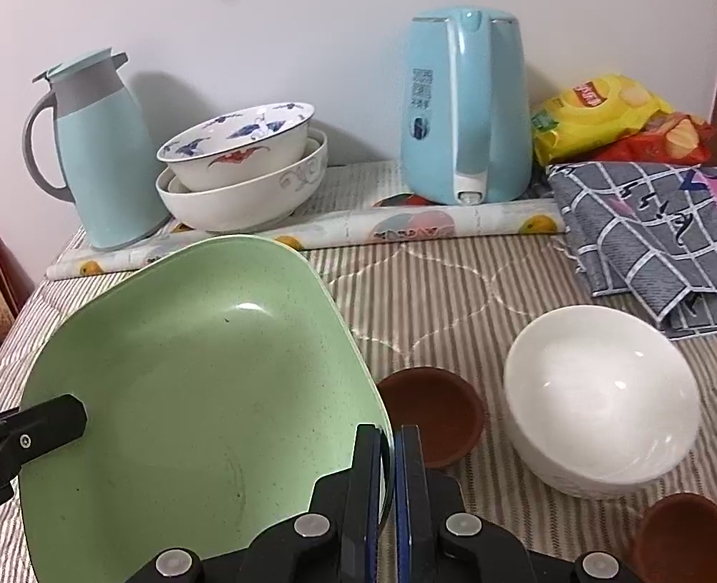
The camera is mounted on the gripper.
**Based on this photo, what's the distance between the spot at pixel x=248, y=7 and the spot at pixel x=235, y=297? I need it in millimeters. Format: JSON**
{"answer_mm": 445}

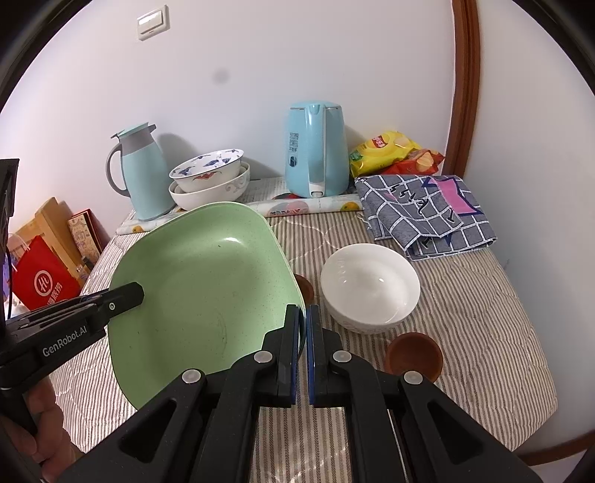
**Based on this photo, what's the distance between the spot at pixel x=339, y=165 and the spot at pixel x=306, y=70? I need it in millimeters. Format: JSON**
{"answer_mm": 260}

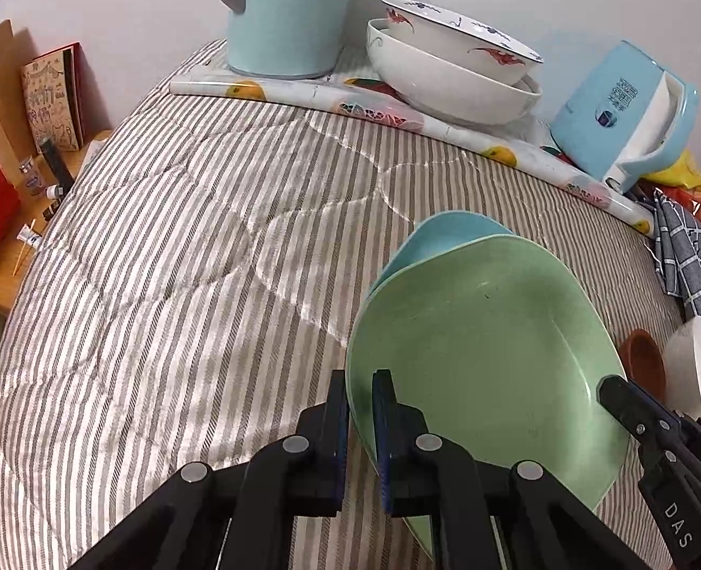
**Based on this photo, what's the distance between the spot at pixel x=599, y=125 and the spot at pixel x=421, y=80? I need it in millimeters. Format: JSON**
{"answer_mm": 241}

